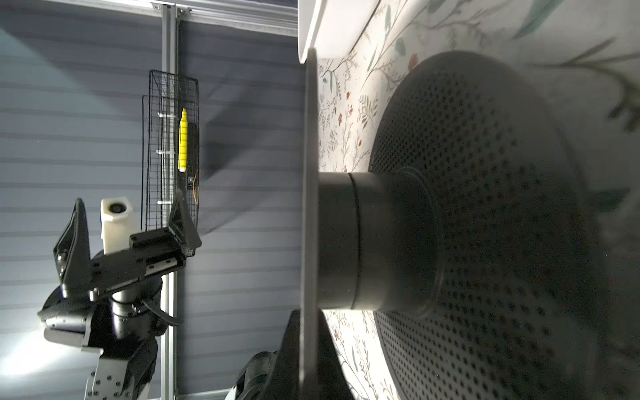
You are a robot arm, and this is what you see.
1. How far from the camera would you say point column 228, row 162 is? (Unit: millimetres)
Close to 641 mm.
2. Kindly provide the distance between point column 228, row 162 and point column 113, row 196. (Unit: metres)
The distance is about 0.304 m.
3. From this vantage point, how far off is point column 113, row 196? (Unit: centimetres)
Maybe 59.2 cm.
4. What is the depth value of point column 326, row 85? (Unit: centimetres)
Estimated at 41.8 cm.
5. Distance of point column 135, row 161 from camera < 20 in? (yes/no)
no
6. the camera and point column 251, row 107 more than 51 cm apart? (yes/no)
yes
